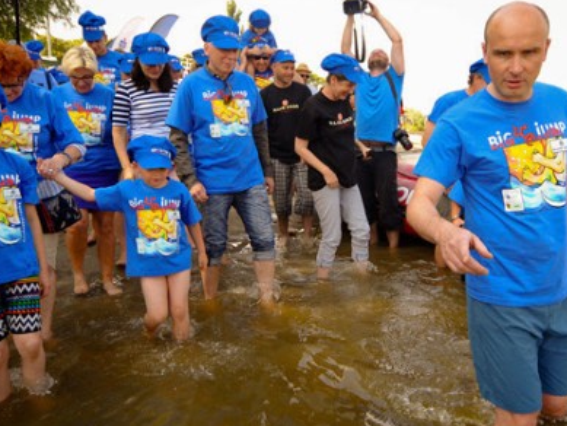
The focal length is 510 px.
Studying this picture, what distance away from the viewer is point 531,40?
2.02 m

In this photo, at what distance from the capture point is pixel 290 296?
16.4 ft

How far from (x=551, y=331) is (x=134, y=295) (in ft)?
13.0

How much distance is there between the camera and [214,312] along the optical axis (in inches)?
181

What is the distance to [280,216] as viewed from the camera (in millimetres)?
7099

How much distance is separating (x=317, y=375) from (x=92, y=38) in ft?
16.5

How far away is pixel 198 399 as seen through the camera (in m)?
3.18

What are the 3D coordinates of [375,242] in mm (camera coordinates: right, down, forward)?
(1281, 409, 6978)

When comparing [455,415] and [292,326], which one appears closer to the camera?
[455,415]

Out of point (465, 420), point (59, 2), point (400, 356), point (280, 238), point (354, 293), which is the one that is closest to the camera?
point (465, 420)

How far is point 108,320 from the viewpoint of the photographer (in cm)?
456

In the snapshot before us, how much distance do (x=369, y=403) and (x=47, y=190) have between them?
2.78 metres

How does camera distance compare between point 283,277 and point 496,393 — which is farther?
point 283,277

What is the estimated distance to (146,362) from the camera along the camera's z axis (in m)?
3.73

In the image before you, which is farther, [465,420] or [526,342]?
[465,420]

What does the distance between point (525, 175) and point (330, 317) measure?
2579 mm

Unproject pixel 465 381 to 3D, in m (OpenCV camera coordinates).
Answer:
(1.19, 1.09, 3.28)

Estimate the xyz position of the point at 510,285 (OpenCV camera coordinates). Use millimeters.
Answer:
(1006, 318, 2193)

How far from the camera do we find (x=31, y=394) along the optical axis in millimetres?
3330

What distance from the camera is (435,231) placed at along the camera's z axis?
1.94 m

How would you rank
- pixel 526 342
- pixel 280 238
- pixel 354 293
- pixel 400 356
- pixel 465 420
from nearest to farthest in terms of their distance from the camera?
pixel 526 342, pixel 465 420, pixel 400 356, pixel 354 293, pixel 280 238

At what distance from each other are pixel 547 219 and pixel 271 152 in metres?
4.96

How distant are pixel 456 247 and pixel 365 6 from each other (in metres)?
4.79
